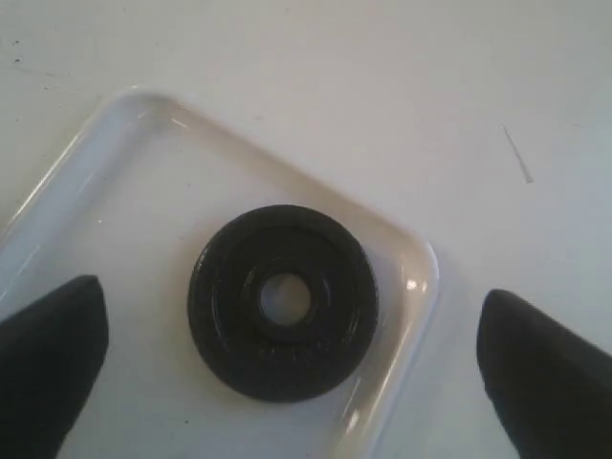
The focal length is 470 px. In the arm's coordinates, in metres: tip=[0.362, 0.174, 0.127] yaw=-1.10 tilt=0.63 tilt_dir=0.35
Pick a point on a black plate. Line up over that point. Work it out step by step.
Black plate: at (282, 301)
Going straight down, the gripper lands at: (277, 337)
Offset right in the image: about 0.003 m
Offset up in the image: about 0.017 m
Image right, in the arm's axes = (cos(yaw), sin(yaw)) = (cos(-1.10), sin(-1.10)) = (0.454, -0.891)
Image up, in the arm's axes = (-sin(yaw), cos(yaw)) = (0.891, 0.454)
Move = offset right * image right + offset up * image up = 0.003 * (0.454, -0.891) + 0.017 * (0.891, 0.454) = (0.017, 0.005) m
New position = tip + move = (0.362, 0.174) + (0.017, 0.005) = (0.379, 0.179) m
Length of the move = sqrt(0.017^2 + 0.005^2) = 0.018 m
Lined up before the move (within 0.02 m)? 0.018 < 0.02, so yes
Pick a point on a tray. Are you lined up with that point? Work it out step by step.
Tray: at (144, 191)
Going straight down, the gripper lands at: (277, 337)
Offset right in the image: about -0.071 m
Offset up in the image: about 0.073 m
Image right, in the arm's axes = (cos(yaw), sin(yaw)) = (cos(-1.10), sin(-1.10)) = (0.454, -0.891)
Image up, in the arm's axes = (-sin(yaw), cos(yaw)) = (0.891, 0.454)
Move = offset right * image right + offset up * image up = -0.071 * (0.454, -0.891) + 0.073 * (0.891, 0.454) = (0.033, 0.096) m
New position = tip + move = (0.362, 0.174) + (0.033, 0.096) = (0.395, 0.270) m
Length of the move = sqrt(0.033^2 + 0.096^2) = 0.102 m
Lined up (within 0.02 m)? 0.102 >= 0.02, so no
